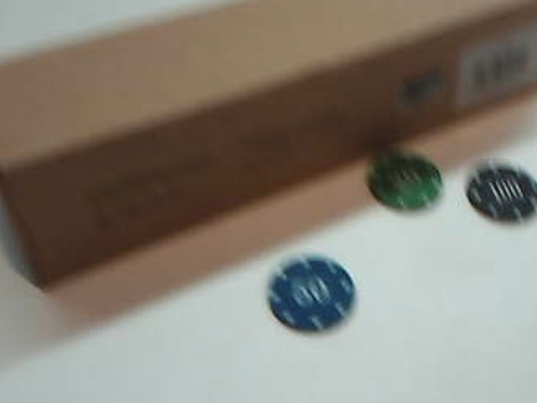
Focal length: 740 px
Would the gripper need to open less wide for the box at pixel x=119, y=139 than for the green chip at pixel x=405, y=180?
no
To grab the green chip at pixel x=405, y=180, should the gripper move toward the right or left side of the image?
right
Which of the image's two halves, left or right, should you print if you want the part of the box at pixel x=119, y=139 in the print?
left
